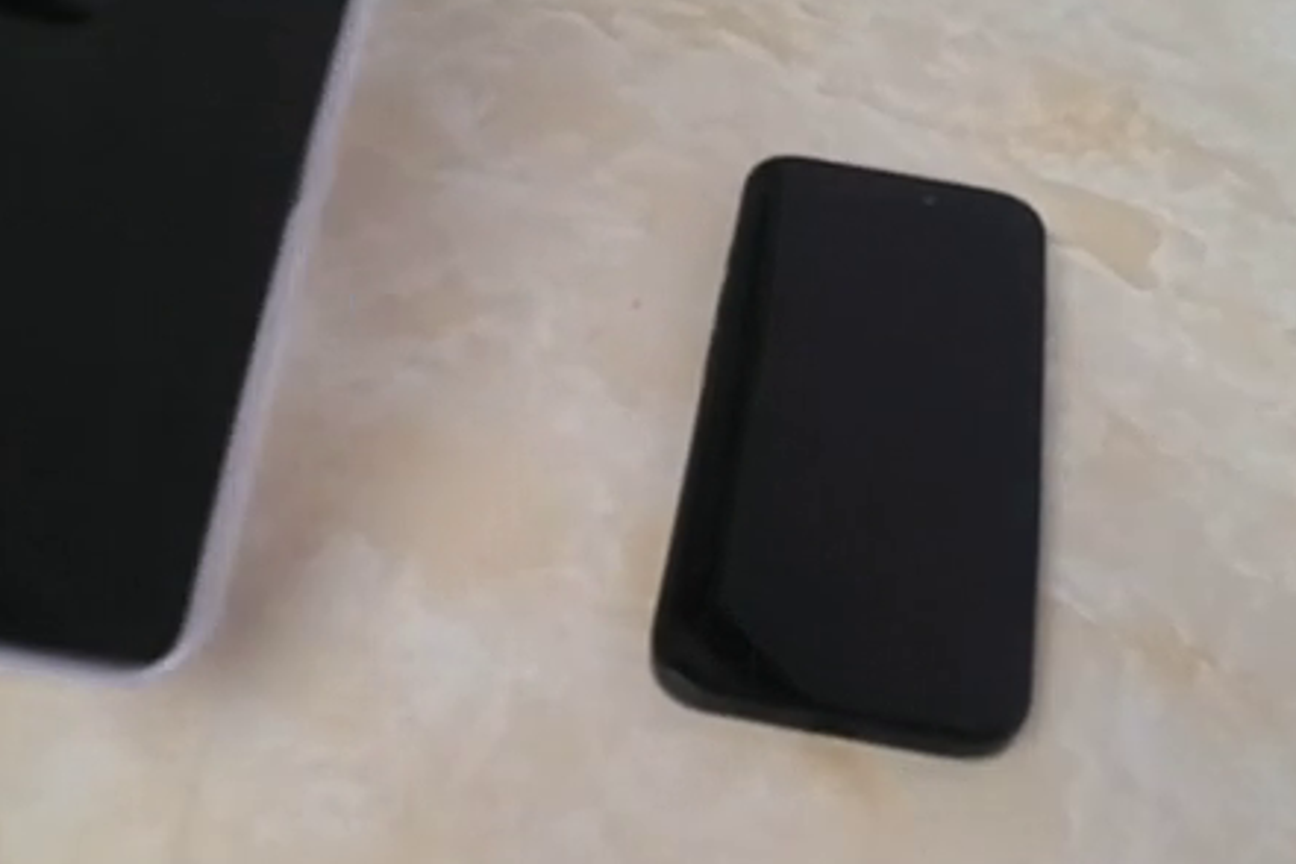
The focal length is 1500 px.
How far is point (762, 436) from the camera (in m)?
0.30
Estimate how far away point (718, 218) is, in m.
0.35
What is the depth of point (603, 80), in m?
0.37
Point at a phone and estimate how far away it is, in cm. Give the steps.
Pixel: (856, 548)
Endpoints: (697, 424), (1041, 486)
Size in the image = sqrt((1041 - 697)^2 + (486 - 424)^2) = 350 px
Real size ≈ 7.1 cm
Depth = focal length * real size / size in the image = 1500 * 7.1 / 350 = 30.4 cm
